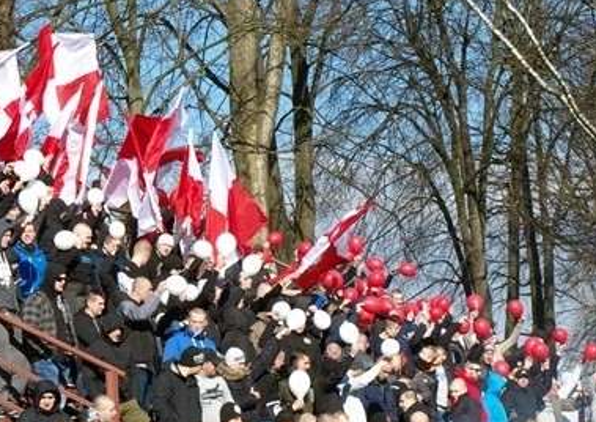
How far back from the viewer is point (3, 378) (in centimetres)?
1622

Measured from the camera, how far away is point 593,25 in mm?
35617

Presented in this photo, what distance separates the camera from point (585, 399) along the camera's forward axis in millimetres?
22722

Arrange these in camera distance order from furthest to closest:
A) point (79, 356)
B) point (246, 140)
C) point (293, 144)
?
1. point (293, 144)
2. point (246, 140)
3. point (79, 356)

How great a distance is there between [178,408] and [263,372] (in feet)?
7.23

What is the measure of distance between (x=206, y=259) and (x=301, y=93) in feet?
56.1

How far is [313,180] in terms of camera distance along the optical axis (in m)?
35.8

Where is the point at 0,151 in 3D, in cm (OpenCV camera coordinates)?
(-316, -63, 1990)

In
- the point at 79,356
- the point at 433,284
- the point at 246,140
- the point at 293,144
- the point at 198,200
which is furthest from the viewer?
the point at 433,284

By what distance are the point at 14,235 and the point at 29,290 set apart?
2.01 ft

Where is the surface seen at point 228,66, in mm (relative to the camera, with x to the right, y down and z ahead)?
(-1131, -2348, 30678)

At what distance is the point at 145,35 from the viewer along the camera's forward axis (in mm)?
29872

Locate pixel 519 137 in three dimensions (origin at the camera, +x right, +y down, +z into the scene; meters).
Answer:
(4.45, -1.47, 37.89)

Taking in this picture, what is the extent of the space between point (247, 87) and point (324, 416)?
14.0 m

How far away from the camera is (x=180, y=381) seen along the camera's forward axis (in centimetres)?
1600

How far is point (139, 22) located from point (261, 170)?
9.83ft

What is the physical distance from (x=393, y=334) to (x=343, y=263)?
6.25 ft

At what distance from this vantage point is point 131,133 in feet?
68.2

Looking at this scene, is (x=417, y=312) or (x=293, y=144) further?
(x=293, y=144)

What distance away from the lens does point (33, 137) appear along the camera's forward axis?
22397 mm

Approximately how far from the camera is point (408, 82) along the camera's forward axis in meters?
37.7

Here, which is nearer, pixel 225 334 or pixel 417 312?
pixel 225 334

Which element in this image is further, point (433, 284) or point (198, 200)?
point (433, 284)
